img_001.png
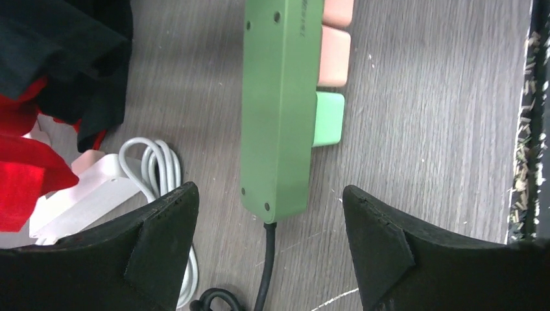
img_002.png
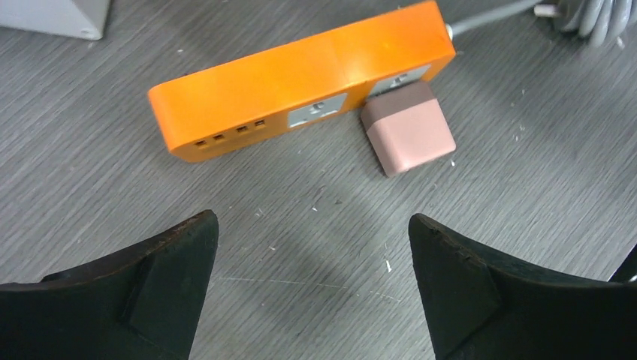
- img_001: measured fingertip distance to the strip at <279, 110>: 5 centimeters.
